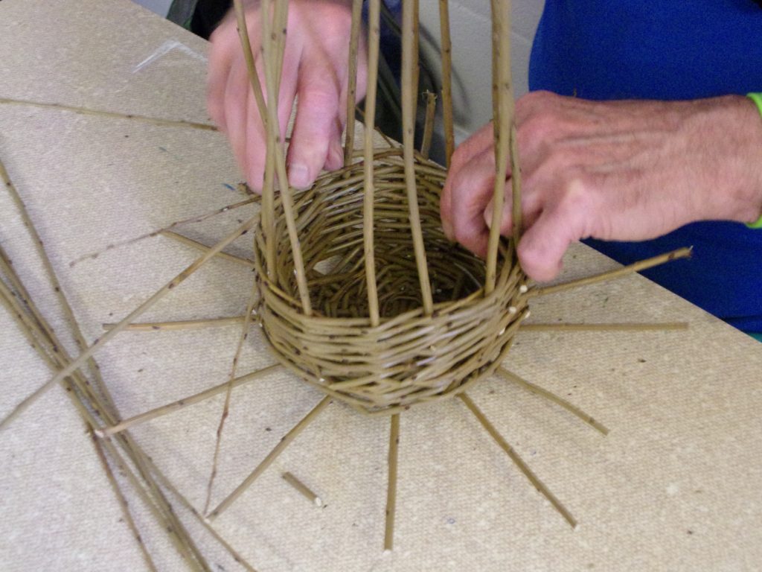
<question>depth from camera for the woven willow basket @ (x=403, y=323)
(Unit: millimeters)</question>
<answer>Its depth is about 658 mm.</answer>
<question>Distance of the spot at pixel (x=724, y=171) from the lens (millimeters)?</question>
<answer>Around 724 mm.</answer>
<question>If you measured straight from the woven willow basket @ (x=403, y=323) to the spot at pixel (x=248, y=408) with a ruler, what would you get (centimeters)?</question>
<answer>That's roughly 14.7 cm.</answer>
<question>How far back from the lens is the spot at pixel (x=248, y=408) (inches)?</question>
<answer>Approximately 29.5 in.</answer>
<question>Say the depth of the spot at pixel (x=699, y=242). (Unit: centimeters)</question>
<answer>Looks like 88.3 cm.</answer>
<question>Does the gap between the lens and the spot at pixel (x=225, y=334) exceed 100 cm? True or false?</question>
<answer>false</answer>
